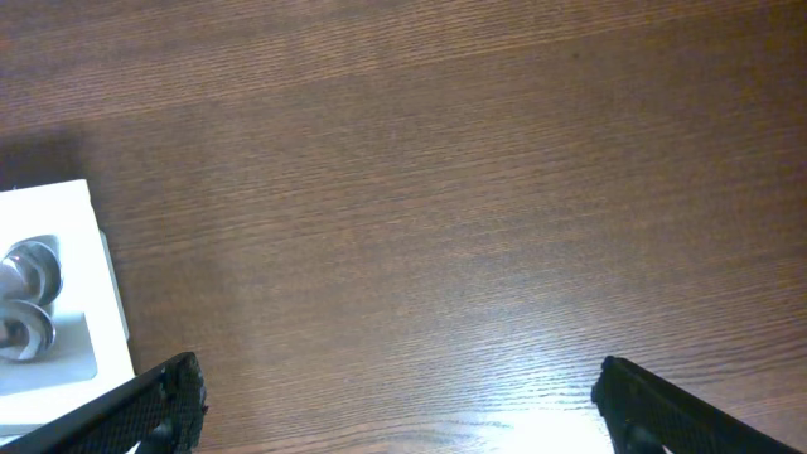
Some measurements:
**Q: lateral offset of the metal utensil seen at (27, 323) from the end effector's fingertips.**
About 0.229m left, I think.

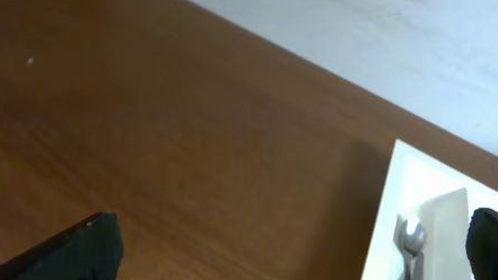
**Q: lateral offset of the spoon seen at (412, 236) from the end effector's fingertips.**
About 0.113m right, I think.

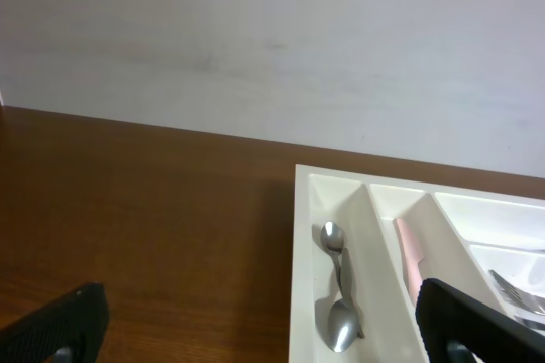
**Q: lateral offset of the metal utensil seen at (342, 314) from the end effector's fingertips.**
About 0.066m right, I think.

